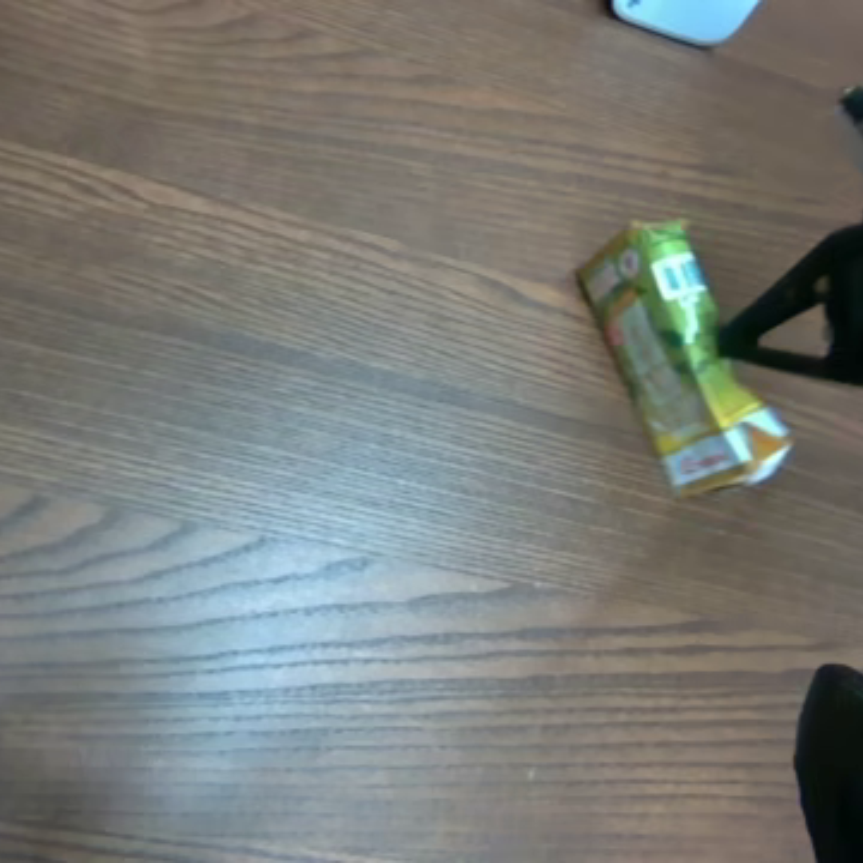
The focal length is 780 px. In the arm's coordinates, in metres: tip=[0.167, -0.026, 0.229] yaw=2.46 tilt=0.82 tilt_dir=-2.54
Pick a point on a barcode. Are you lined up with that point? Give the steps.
Barcode: pixel (679, 279)
Going straight down, the gripper lands at: (200, 694)
Gap right in the image ≈ 0.213 m
Gap up in the image ≈ 0.196 m
Image right, in the arm's axes = (cos(yaw), sin(yaw)) = (cos(2.46), sin(2.46)) = (-0.777, 0.630)
Image up, in the arm's axes = (-sin(yaw), cos(yaw)) = (-0.630, -0.777)
Move = gap right × image right + gap up × image up = 0.213 × (-0.777, 0.630) + 0.196 × (-0.630, -0.777) = (-0.289, -0.018) m
Goal = tip + move = (0.167, -0.026) + (-0.289, -0.018) = (-0.122, -0.044) m
Length of the move = √((-0.289)² + (-0.018)²) = 0.290 m
Lined up (within 0.02 m)? 0.290 ≥ 0.02, so no
